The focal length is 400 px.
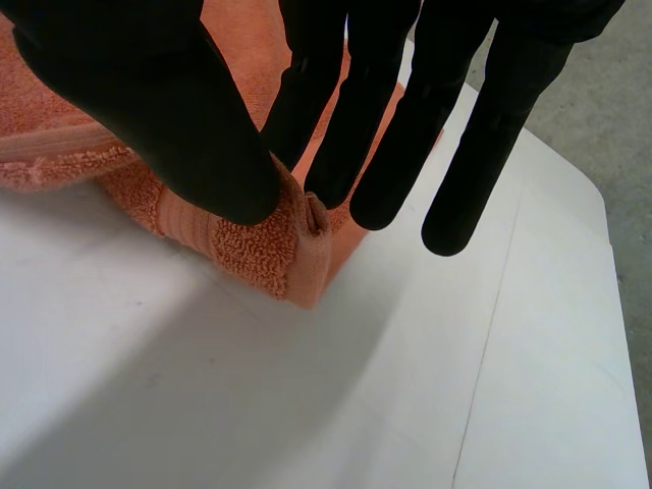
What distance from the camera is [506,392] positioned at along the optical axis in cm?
23.7

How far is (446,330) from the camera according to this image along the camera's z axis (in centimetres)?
24.5

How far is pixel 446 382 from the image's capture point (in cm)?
22.1

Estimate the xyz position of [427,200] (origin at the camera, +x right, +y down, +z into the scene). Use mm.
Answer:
(85, -33, 327)

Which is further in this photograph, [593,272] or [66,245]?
[593,272]

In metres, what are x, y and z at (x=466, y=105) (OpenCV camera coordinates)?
(0.187, -0.177, 0.520)

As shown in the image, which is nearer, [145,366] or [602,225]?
[145,366]

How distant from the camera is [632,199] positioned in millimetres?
576

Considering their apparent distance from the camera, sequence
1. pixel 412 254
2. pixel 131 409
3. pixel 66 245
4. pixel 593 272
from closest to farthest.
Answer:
pixel 131 409
pixel 66 245
pixel 412 254
pixel 593 272

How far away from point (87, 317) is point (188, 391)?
1.98 inches

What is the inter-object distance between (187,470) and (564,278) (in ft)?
1.111

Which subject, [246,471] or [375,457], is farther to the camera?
[375,457]

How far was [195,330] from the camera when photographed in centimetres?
17.5

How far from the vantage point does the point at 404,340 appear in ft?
0.740

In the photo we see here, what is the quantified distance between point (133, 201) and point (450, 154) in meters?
0.313

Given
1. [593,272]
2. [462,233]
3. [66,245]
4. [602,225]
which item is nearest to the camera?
[462,233]

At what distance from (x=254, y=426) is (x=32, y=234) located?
124mm

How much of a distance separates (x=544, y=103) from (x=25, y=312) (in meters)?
0.635

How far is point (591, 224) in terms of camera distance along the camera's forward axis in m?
0.466

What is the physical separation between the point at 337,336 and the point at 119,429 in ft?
0.343

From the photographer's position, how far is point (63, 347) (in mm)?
149

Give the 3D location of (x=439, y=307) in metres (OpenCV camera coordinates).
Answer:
(0.074, 0.042, 0.255)

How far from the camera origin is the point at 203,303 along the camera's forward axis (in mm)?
185
